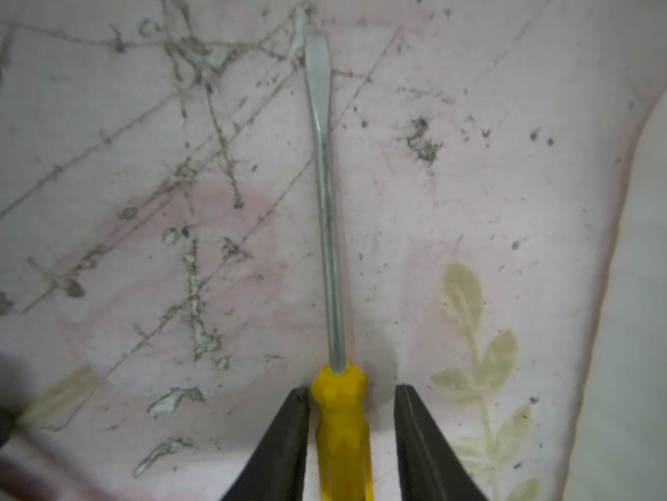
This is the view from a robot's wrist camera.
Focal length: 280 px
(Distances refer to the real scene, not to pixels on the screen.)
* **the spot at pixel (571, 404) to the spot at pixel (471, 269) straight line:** 7.5 centimetres
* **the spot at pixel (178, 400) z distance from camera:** 9.6 centimetres
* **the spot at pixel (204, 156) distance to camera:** 8.2 centimetres
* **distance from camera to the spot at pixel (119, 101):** 7.8 centimetres
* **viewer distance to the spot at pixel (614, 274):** 9.3 centimetres
